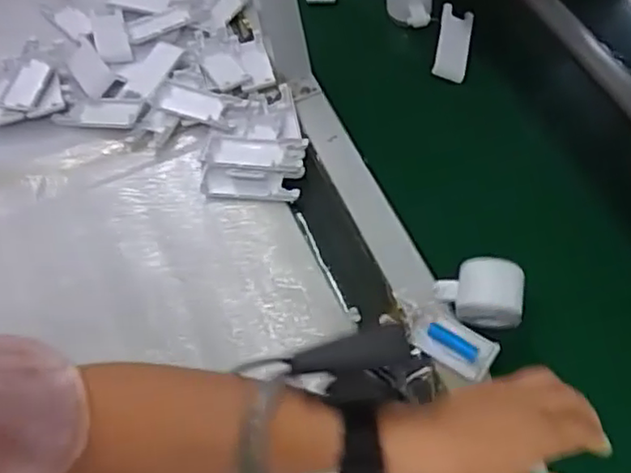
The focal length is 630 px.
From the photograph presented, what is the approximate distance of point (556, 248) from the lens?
29.98 inches

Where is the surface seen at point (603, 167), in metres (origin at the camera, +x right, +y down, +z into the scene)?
(0.352, -0.085, 0.719)

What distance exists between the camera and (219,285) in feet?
2.09

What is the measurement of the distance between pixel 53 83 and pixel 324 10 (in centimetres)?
33.4

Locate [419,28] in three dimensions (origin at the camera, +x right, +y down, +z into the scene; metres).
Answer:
(0.132, -0.262, 0.776)

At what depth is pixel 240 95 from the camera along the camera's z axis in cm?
72.9

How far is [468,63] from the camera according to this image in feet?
2.43

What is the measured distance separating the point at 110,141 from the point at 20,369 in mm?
422

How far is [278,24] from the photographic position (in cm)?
88.0

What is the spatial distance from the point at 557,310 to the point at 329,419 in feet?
1.67

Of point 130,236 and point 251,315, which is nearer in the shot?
point 251,315

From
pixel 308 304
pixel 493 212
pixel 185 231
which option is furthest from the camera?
pixel 493 212

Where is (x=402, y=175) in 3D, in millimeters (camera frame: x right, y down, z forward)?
(108, -75, 761)

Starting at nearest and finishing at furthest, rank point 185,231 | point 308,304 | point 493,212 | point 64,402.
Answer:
1. point 64,402
2. point 308,304
3. point 185,231
4. point 493,212

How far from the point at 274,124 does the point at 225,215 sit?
0.392 feet

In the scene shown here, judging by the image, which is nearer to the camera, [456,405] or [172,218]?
[456,405]

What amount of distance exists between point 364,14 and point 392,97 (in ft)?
0.45

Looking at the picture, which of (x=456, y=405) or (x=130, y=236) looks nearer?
(x=456, y=405)

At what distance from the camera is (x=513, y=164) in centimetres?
73.5

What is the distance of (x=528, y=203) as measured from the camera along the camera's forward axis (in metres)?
0.75

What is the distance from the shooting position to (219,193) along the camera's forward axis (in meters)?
0.68

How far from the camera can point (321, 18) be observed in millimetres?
829

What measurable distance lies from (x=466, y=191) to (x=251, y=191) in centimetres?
26.1
